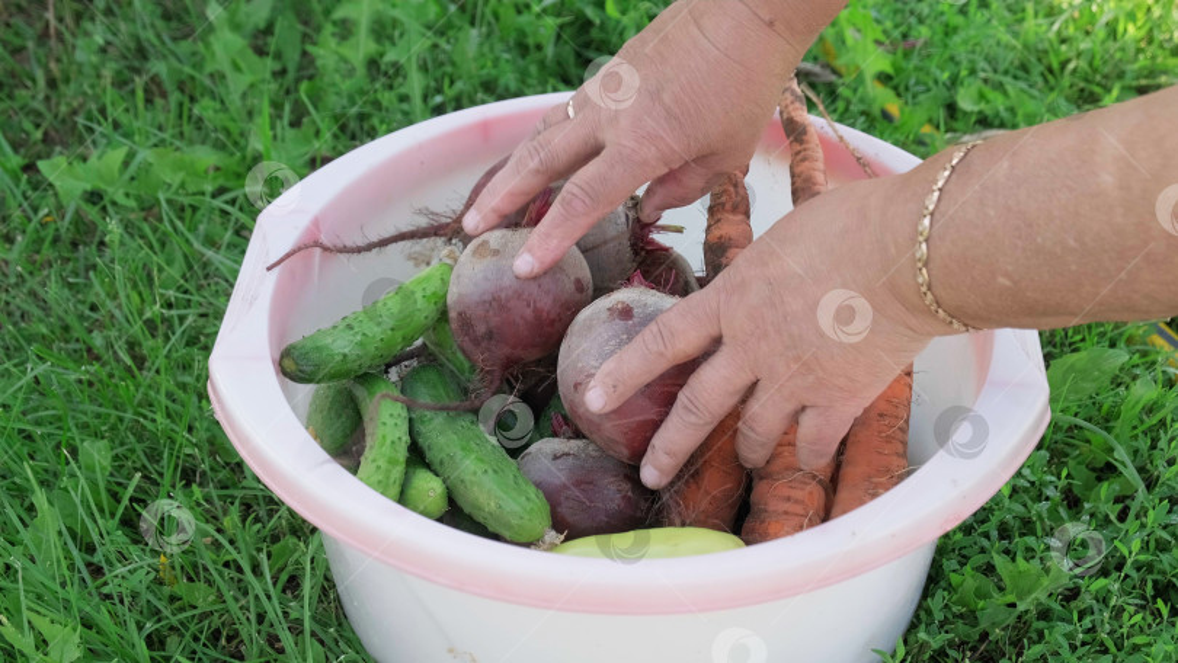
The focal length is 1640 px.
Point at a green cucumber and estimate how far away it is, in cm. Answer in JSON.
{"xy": [473, 461], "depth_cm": 73.0}
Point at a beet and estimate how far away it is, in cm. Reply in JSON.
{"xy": [599, 348], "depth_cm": 72.2}
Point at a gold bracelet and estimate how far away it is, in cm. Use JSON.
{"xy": [924, 242], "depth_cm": 61.9}
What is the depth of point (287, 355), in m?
0.734
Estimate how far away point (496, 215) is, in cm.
77.1
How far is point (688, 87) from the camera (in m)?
0.736
